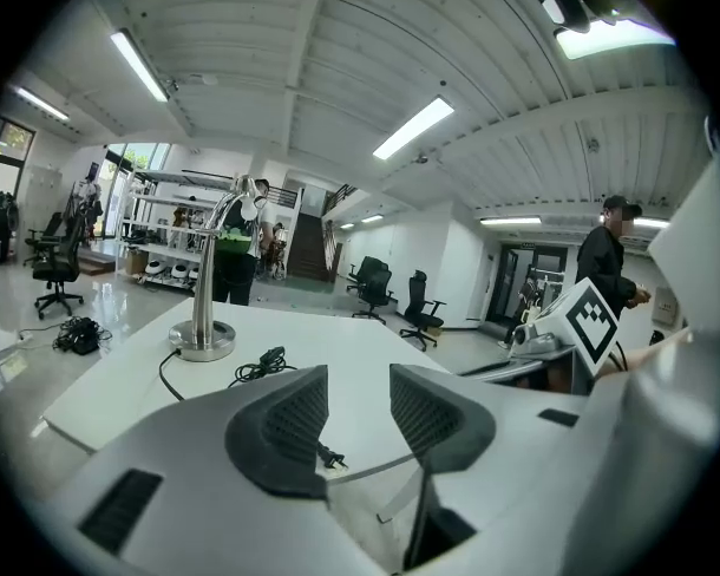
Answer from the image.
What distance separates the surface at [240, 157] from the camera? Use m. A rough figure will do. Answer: 4.07 m
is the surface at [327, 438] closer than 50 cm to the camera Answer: Yes
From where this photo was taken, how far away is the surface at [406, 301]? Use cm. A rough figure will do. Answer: 406 cm
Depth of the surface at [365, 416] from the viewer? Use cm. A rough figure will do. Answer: 28 cm
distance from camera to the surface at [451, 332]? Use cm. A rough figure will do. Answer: 382 cm
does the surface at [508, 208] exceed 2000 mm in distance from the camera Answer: Yes
